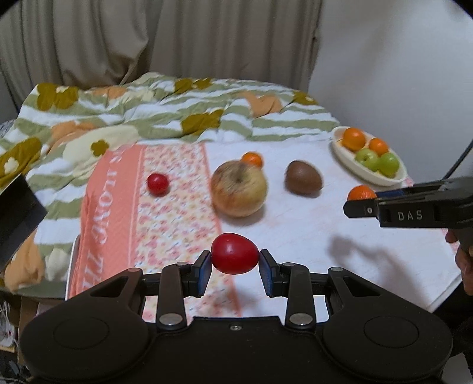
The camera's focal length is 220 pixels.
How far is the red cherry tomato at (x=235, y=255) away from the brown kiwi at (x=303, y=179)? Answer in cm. Around 21.6 centimeters.
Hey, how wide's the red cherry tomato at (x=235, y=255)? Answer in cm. Around 3.1 centimeters.
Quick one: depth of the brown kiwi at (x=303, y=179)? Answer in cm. Around 31.7 centimeters.
